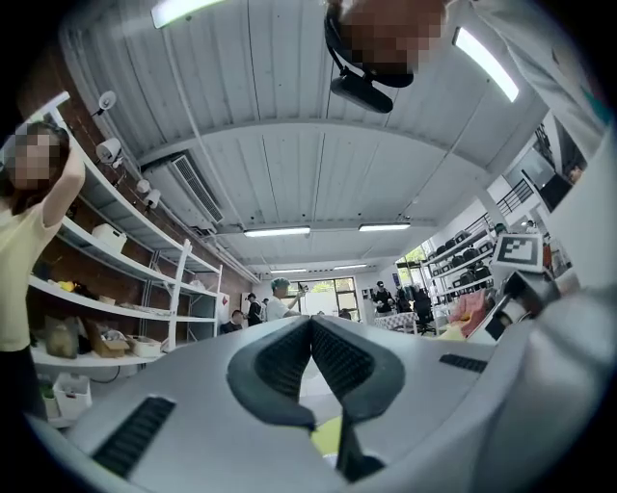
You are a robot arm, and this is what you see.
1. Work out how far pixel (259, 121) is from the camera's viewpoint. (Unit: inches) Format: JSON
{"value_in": 46.8}
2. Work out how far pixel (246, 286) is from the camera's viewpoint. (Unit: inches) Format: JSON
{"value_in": 199.4}
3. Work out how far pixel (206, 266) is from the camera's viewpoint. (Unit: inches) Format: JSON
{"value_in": 80.5}
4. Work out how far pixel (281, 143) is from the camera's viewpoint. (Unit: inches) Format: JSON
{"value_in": 59.7}
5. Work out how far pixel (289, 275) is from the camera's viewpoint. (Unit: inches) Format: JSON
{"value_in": 211.2}
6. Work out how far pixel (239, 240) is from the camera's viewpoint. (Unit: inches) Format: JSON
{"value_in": 133.6}
